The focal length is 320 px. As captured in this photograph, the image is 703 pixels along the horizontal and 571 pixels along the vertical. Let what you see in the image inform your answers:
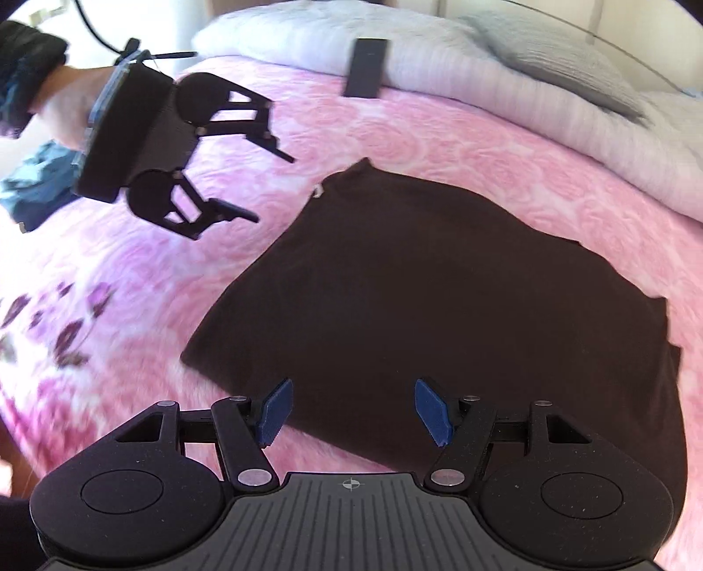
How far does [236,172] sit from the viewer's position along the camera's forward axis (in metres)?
0.369

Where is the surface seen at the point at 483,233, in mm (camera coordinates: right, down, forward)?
(145, -72, 311)

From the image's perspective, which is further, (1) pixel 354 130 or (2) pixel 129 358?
(1) pixel 354 130

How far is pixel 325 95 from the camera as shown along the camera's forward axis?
499 mm

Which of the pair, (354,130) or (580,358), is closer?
(580,358)

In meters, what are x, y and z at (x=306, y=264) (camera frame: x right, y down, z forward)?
(-0.032, -0.034, 0.285)

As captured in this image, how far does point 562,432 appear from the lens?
0.071 m

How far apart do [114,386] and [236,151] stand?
333mm

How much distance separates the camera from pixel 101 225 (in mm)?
329

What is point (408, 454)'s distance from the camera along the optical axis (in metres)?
0.203

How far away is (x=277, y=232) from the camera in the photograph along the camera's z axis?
1.027 ft

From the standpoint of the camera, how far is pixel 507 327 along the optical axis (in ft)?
0.812

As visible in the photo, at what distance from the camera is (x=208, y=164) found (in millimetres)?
384

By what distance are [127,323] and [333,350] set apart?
7.64 inches

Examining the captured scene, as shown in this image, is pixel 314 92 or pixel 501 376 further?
pixel 314 92

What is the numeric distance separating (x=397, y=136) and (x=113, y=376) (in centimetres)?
45.4

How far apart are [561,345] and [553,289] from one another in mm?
64
